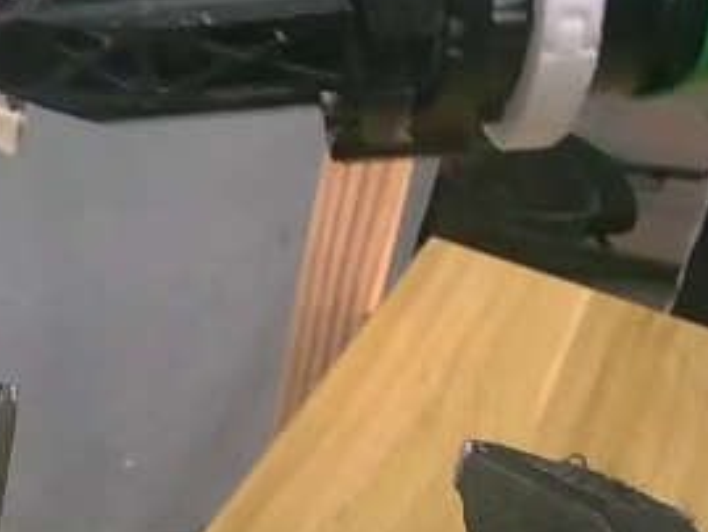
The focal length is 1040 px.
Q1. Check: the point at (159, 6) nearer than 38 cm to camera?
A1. yes

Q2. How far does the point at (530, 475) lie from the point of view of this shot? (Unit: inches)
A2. That's 3.7 in.

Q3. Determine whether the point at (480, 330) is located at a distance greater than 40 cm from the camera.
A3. yes

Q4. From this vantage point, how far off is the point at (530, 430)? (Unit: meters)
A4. Roughly 0.511 m.

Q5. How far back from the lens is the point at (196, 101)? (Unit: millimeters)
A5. Somewhere near 189 mm.

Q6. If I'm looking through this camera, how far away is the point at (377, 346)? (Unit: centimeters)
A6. It's about 55.0 cm away.

